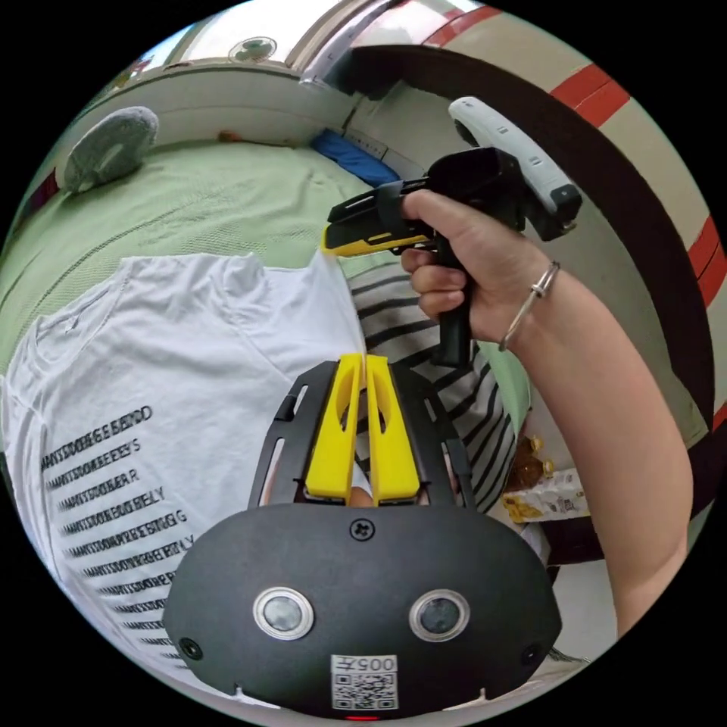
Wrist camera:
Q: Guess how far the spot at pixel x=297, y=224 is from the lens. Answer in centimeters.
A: 39.7 cm.
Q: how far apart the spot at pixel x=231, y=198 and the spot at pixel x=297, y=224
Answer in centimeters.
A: 21.3 cm or so.
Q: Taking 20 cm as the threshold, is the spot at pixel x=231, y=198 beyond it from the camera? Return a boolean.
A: True
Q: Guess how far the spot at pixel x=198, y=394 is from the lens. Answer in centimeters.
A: Roughly 19.0 cm from the viewpoint.
